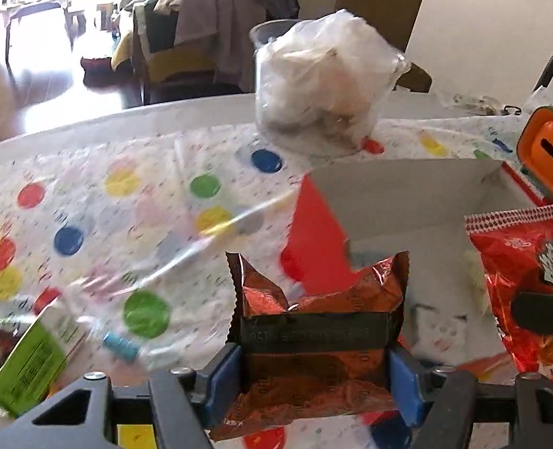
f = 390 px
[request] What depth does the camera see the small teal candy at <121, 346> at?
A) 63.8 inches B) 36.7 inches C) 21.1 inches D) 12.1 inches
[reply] D
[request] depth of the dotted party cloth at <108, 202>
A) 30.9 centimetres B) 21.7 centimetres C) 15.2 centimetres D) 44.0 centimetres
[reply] D
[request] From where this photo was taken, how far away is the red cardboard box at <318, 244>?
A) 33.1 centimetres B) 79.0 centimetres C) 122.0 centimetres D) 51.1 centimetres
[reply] A
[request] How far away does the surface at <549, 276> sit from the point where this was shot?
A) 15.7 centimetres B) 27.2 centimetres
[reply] A
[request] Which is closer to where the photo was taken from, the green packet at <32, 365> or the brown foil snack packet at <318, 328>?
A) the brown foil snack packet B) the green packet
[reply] A
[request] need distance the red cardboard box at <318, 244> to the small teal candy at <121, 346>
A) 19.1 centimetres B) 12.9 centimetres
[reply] A
